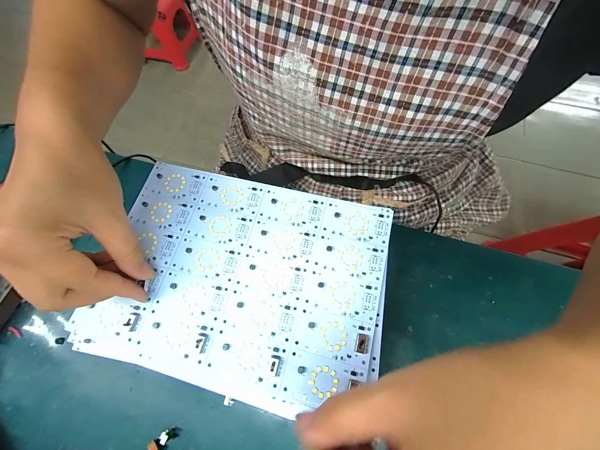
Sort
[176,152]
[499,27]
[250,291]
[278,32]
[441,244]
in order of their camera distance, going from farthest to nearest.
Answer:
1. [176,152]
2. [441,244]
3. [250,291]
4. [278,32]
5. [499,27]

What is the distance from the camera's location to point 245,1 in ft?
0.463

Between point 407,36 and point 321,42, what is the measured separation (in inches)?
1.89

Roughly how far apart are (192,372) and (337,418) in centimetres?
12.4

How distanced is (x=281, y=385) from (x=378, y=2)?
0.247 meters

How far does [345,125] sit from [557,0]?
4.19 inches

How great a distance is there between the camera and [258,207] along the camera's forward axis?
23.8 cm

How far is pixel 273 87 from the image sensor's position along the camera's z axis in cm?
17.4

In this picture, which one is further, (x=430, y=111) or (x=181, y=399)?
(x=181, y=399)

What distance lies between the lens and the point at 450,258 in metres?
0.277

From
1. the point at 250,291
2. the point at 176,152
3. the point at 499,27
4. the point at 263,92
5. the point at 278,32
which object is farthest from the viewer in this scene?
the point at 176,152

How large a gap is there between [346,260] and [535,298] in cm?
21.6

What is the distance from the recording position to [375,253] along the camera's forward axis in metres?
0.217

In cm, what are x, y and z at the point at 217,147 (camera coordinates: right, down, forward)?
(-47.2, -44.4, 144.9)

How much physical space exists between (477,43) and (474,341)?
247mm

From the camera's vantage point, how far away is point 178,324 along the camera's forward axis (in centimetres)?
20.4

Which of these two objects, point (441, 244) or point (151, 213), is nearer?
point (151, 213)

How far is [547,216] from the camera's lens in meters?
1.240

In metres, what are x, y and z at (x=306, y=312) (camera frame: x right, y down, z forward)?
(0.005, 0.070, 0.205)

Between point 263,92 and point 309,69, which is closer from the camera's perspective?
point 309,69

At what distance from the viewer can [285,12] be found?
0.474 ft

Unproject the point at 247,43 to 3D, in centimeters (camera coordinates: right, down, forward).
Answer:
(-3.3, -11.4, 15.9)

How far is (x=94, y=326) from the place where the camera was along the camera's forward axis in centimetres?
20.6
